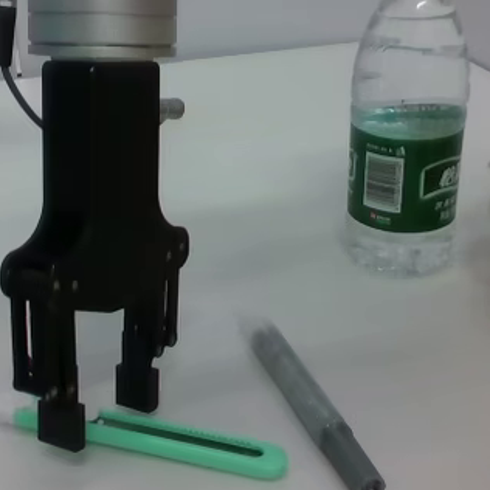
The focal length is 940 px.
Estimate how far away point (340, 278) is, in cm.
52.2
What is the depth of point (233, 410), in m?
0.417
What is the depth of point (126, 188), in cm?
34.8
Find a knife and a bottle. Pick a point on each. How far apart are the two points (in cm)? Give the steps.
Knife: pixel (154, 448), depth: about 38.6 cm
Bottle: pixel (403, 131), depth: about 48.4 cm
Offset across the image: about 18.5 cm
Depth offset = 48.4 - 38.6 = 9.8 cm
Straight-line distance = sqrt(offset across the image^2 + depth offset^2) = sqrt(18.5^2 + 9.8^2) = 20.9 cm
